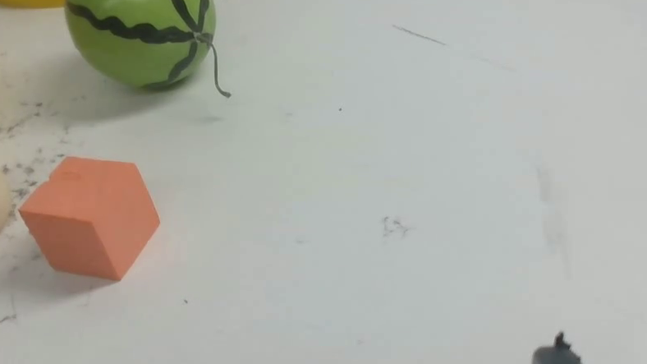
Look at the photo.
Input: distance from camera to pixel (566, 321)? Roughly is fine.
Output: 27 centimeters from the camera.
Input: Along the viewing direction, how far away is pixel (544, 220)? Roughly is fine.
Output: 30 centimeters.
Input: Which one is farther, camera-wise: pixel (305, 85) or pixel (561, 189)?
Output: Pixel (305, 85) is farther.
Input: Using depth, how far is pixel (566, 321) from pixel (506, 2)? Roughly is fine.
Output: About 23 centimeters apart.
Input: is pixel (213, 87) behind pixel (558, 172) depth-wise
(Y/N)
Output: Y
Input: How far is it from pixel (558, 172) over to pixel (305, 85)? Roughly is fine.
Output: It's about 15 centimeters.
